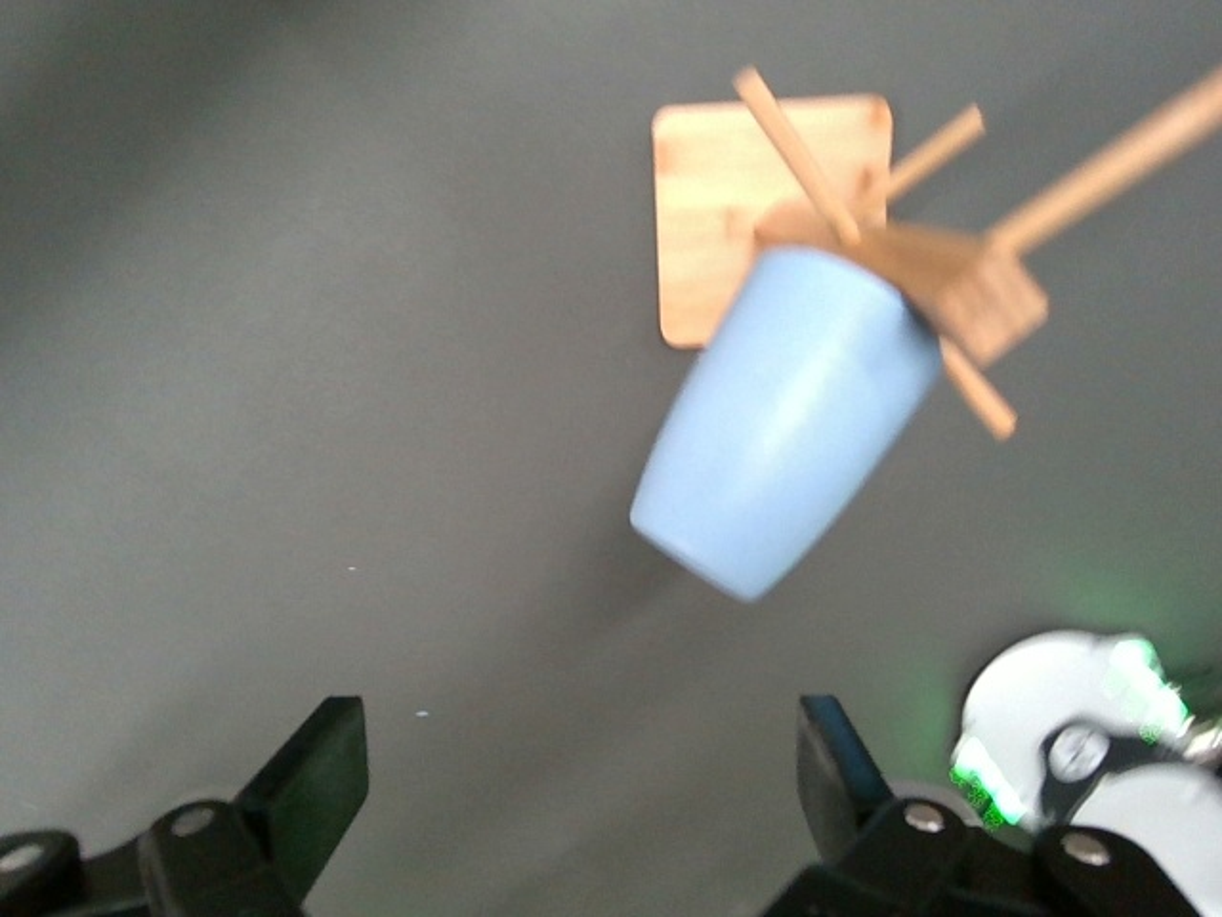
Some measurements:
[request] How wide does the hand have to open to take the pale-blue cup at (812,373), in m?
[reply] 0.068m
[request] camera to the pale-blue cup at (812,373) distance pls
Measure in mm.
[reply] 231mm
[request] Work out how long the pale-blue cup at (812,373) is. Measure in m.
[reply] 0.111m
